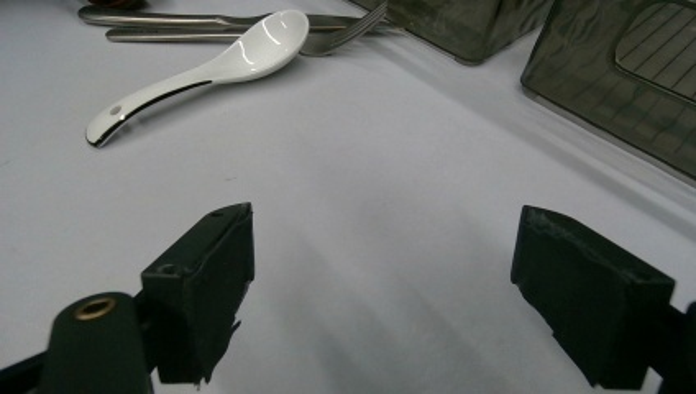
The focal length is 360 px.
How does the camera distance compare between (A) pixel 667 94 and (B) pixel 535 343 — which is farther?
(A) pixel 667 94

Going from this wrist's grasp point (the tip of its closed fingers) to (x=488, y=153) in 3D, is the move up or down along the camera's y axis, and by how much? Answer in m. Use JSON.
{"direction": "up", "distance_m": 0.028}

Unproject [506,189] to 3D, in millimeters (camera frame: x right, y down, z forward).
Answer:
(70, -3, 158)

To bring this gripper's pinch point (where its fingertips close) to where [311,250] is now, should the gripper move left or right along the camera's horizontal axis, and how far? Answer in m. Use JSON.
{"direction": "left", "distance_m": 0.024}

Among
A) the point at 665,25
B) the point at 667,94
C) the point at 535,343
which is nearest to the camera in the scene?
the point at 535,343

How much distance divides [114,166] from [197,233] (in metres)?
0.130

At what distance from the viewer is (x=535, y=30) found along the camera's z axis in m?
0.235

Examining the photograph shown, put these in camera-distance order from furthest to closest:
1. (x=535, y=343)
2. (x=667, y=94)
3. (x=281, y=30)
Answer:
1. (x=281, y=30)
2. (x=667, y=94)
3. (x=535, y=343)

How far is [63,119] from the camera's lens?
7.68 inches

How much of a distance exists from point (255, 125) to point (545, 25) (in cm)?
15.3

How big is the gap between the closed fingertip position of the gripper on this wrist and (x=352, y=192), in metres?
0.048

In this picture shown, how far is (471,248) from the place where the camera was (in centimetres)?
14.1

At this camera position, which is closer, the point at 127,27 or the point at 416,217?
the point at 416,217

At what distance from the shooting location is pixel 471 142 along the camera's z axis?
0.578ft

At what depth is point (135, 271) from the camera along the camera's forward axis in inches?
5.46

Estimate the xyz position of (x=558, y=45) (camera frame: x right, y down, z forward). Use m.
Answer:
(0.101, -0.073, 0.170)

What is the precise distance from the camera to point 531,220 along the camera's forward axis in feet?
0.288

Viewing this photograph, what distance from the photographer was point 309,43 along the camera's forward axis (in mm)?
227

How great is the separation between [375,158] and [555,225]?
10.0cm

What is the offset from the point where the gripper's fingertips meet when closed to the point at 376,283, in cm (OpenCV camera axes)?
(0.2, 2.6, 2.1)

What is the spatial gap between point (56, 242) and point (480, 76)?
226mm

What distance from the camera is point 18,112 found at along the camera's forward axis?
0.199 metres

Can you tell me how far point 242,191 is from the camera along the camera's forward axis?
0.162 m

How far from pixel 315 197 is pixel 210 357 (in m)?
0.096

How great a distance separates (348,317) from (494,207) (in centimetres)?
7.8

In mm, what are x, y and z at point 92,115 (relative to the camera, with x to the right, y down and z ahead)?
(-141, -45, 196)

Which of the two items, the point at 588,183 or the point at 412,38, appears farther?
the point at 412,38
